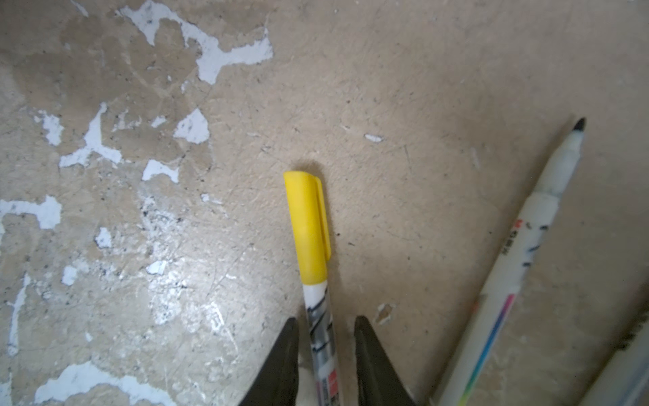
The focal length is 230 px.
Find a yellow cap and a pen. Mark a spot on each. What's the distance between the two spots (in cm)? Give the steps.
Yellow cap: pixel (305, 196), depth ≈ 8.8 cm
Pen: pixel (501, 288), depth ≈ 8.8 cm
Offset in the image plane ≈ 8.3 cm
Depth offset = 8.8 − 8.8 = 0.0 cm
Total distance = √(offset in the image plane² + depth offset²) = √(8.3² + 0.0²) = 8.3 cm
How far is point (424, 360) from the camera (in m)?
0.10
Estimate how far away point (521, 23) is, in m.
0.10
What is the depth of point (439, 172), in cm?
9.7
